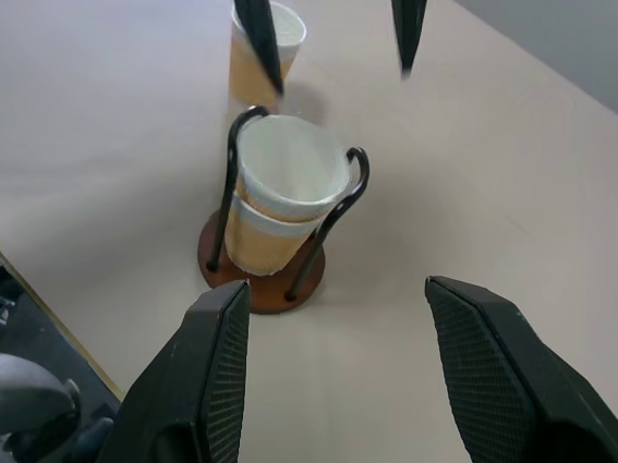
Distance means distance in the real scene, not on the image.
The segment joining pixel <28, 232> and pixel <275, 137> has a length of 7.8 inches.
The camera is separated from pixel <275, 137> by 10.6 inches.
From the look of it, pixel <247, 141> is 10.1 inches from the camera.
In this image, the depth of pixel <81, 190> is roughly 13.2 inches.
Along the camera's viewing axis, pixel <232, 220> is 11.5 inches out.
